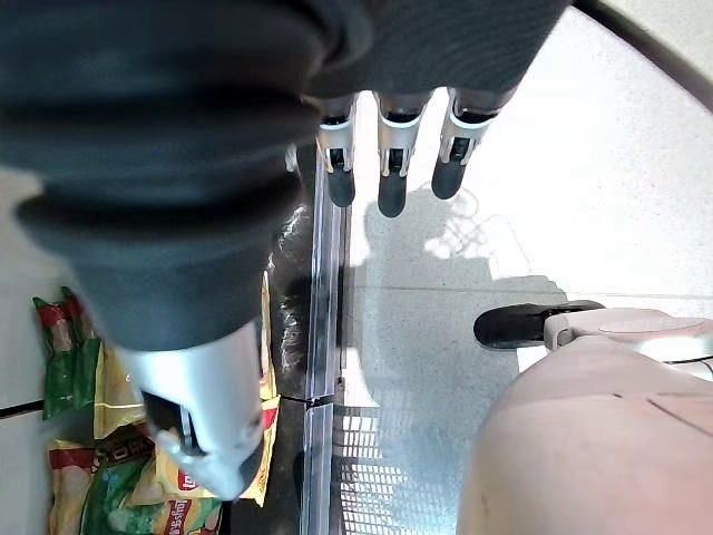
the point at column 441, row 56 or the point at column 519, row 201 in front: point at column 441, row 56
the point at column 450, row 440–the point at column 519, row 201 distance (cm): 42.2
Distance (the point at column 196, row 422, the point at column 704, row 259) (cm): 73.7
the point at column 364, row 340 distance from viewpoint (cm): 64.6
